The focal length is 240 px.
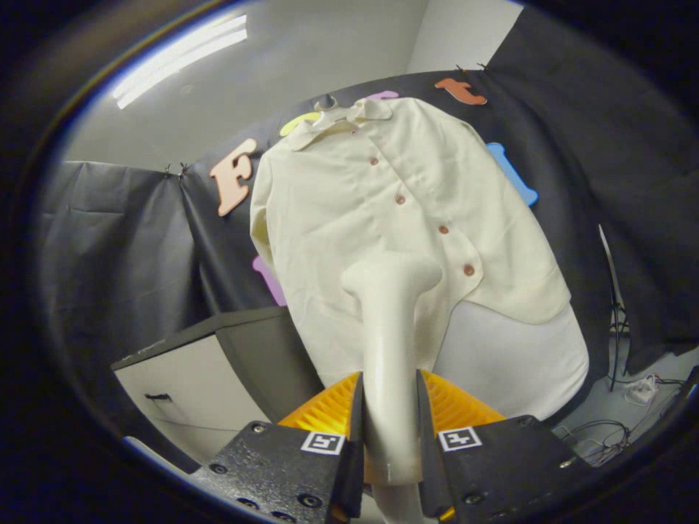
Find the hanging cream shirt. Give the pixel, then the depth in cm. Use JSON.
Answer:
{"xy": [387, 211], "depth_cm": 34.2}

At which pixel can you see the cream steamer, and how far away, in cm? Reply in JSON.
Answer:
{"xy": [389, 342], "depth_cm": 13.4}

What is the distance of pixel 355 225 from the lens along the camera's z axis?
1.150 ft

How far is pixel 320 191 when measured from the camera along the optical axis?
0.384 metres

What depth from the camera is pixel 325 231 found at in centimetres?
35.9

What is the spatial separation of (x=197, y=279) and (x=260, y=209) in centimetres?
56.1

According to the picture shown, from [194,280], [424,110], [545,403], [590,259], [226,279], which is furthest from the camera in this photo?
[226,279]

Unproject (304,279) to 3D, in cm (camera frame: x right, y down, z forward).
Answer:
(-6.6, 2.9, 34.6)

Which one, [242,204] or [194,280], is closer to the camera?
[194,280]

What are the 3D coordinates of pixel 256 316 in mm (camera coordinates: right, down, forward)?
(-120, 76, 280)

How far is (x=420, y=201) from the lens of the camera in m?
0.332

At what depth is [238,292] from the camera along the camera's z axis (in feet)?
2.641

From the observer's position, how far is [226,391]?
0.666ft

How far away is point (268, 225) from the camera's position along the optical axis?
1.300 ft

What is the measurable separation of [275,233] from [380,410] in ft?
1.143

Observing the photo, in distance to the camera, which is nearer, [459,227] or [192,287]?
[459,227]

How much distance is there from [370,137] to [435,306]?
0.357 m

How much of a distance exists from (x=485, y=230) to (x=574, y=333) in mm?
226

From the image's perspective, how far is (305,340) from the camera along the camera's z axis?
1.084 feet
